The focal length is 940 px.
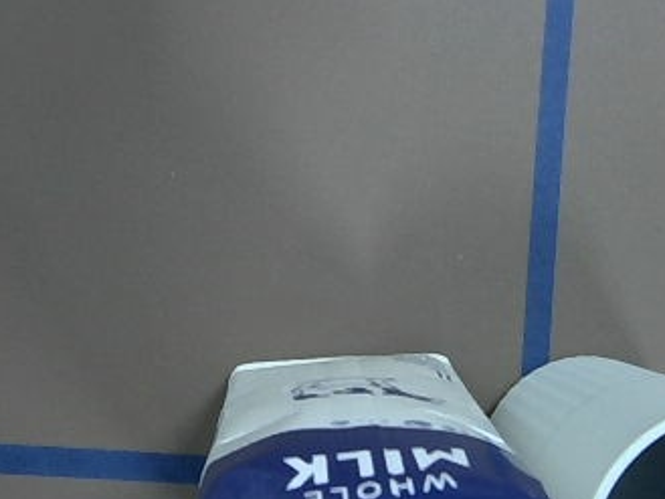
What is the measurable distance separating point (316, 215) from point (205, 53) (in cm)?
6.5

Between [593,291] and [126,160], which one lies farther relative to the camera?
[593,291]

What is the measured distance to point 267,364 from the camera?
314 millimetres

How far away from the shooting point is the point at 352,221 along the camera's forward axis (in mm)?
319

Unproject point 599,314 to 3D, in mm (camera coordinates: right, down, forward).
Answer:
(94, 23, 333)

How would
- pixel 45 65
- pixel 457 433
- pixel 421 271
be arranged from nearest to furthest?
pixel 457 433
pixel 45 65
pixel 421 271

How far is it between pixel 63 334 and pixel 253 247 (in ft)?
0.223

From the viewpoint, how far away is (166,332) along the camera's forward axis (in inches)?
12.31

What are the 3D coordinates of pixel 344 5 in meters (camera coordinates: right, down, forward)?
(0.004, -0.083, 0.315)

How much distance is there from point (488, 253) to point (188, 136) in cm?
11.0

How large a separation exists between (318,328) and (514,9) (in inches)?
5.09

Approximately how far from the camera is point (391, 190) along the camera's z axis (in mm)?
321

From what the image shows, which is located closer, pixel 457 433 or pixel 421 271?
pixel 457 433

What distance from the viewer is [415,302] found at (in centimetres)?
32.4

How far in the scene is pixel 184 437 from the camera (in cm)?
31.5

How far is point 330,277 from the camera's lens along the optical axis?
319 mm

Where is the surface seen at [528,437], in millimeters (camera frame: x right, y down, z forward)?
(60, 57, 289)

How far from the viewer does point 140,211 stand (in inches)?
12.19

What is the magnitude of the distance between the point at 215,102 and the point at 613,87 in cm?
13.9

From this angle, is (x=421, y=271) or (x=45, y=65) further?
(x=421, y=271)

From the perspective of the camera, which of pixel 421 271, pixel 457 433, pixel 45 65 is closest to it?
pixel 457 433

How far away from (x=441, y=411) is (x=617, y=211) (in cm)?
14.2

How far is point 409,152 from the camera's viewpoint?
0.321 metres
